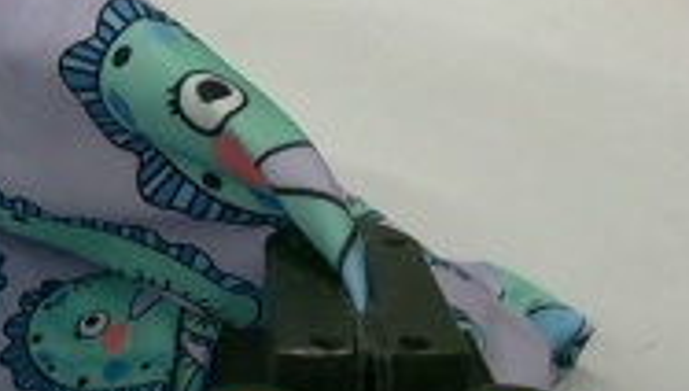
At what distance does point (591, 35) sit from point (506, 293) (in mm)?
163

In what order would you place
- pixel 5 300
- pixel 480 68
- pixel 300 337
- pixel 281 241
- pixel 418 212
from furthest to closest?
pixel 480 68, pixel 418 212, pixel 5 300, pixel 281 241, pixel 300 337

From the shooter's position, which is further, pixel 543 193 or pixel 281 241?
pixel 543 193

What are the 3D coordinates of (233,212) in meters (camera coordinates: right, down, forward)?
(-0.017, 0.003, 0.123)

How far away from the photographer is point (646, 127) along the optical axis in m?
0.280

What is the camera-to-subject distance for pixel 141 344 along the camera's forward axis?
19.1 cm

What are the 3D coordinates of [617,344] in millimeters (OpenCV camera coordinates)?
(68, 38, 209)

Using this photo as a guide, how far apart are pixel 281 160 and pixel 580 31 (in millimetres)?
254

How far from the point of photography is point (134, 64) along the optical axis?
0.372 feet

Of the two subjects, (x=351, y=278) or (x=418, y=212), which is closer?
(x=351, y=278)

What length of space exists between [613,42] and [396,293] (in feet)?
0.850

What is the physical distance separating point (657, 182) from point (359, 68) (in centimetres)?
11.2

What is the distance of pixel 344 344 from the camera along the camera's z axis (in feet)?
0.269

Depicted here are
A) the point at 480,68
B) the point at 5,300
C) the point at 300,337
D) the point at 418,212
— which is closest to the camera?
the point at 300,337

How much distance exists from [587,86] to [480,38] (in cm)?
4.8

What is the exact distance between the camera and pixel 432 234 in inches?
9.31

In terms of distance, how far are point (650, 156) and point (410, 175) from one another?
0.078m

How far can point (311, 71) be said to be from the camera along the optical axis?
0.305m

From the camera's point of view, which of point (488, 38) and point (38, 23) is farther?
point (488, 38)

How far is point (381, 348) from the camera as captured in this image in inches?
3.27

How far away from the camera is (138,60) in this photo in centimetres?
11.3

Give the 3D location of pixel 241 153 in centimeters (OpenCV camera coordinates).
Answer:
(-1.4, -0.6, 10.6)

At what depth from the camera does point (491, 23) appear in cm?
33.4
